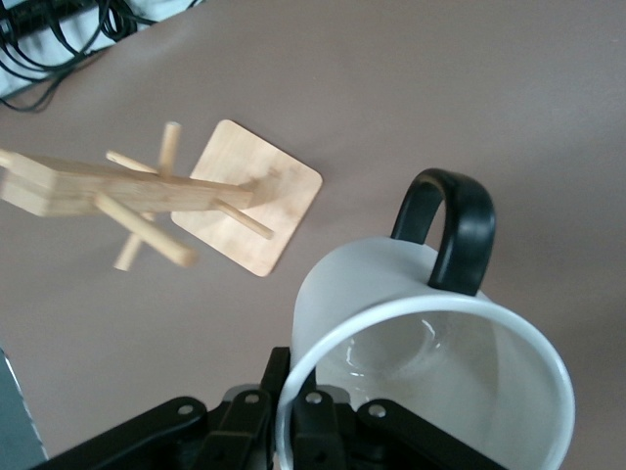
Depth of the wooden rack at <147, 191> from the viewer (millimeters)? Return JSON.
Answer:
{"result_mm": 263}
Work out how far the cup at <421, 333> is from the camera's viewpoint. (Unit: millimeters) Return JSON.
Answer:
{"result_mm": 202}
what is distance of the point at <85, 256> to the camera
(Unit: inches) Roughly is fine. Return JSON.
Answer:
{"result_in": 22}
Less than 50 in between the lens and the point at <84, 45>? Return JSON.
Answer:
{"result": true}
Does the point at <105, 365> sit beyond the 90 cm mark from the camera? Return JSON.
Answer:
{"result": false}
